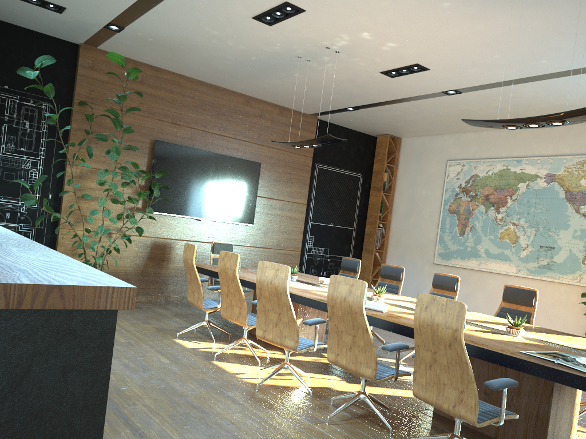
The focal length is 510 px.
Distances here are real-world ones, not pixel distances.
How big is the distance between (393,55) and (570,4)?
2130mm

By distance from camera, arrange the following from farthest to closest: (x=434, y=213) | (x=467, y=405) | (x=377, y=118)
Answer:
1. (x=434, y=213)
2. (x=377, y=118)
3. (x=467, y=405)

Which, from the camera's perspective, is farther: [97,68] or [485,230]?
[485,230]

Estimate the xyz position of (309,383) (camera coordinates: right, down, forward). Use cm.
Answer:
(16, 134, 482)

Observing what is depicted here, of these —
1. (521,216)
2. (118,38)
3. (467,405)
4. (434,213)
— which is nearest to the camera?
(467,405)

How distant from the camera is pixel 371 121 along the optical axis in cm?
979

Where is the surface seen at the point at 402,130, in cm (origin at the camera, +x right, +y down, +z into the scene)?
(220, -227, 1024)

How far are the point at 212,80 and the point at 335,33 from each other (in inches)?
124

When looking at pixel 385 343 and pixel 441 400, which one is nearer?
pixel 441 400

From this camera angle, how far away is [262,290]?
14.8 feet

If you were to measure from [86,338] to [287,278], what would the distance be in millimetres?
3104

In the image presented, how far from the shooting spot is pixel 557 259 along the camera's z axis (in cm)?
816

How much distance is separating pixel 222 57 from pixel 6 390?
6686 millimetres

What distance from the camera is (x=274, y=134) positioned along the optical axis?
371 inches

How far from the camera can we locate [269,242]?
31.4 feet

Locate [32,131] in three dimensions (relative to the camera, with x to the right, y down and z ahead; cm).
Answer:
(-363, -156, 707)

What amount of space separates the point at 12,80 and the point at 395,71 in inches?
203

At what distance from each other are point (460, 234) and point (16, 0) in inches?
310

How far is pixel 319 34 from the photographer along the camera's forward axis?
585cm

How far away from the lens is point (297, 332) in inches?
170

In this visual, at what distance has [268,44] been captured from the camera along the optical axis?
640 cm

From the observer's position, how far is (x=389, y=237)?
11.0m

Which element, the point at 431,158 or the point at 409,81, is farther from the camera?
the point at 431,158
